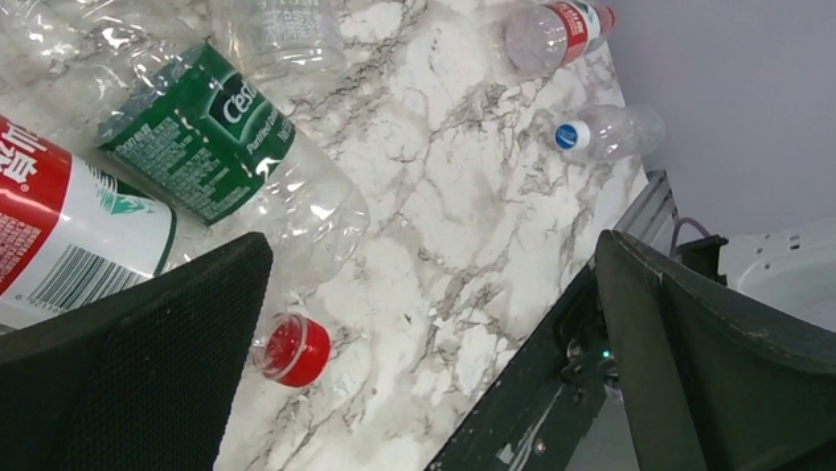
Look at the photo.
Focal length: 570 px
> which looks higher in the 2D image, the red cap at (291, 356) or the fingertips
The fingertips.
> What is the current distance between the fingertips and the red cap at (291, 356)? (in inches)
5.9 in.
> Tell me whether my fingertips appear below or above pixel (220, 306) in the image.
Above.
